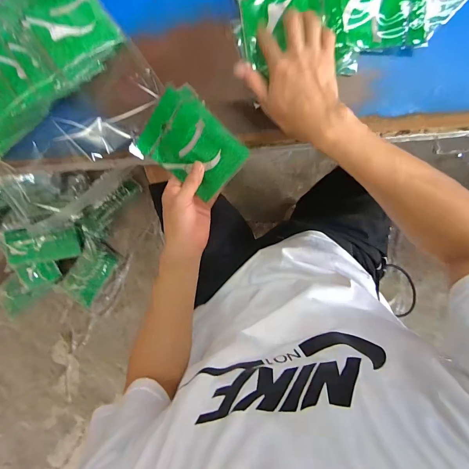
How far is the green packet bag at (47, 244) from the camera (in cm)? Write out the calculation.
Opposite edges: (3, 248), (80, 238)
Actual size ≈ 30.9 cm
Size in the image = √((80 - 3)² + (248 - 238)²) = 78 px
Focal length ≈ 300 px
Depth = focal length · actual size / size in the image = 300 · 30.9 / 78 = 118.8 cm
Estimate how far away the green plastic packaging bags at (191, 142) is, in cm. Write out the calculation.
Opposite edges: (153, 111), (236, 172)
Actual size ≈ 14.2 cm
Size in the image = √((236 - 153)² + (172 - 111)²) = 103 px
Depth = focal length · actual size / size in the image = 300 · 14.2 / 103 = 41.4 cm
